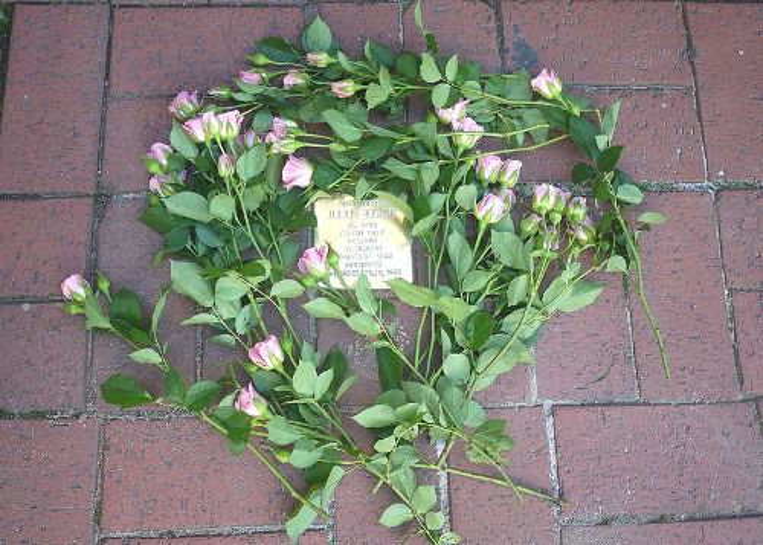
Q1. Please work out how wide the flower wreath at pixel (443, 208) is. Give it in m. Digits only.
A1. 0.57

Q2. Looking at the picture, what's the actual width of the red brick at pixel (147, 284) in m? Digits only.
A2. 0.10

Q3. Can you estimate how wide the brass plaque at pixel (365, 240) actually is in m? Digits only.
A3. 0.10

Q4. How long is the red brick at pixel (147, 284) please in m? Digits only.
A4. 0.20

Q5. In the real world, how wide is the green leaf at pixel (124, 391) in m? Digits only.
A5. 0.03

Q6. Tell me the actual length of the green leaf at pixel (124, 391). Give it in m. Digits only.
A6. 0.05

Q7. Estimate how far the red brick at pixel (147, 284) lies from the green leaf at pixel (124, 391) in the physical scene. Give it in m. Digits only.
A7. 0.13

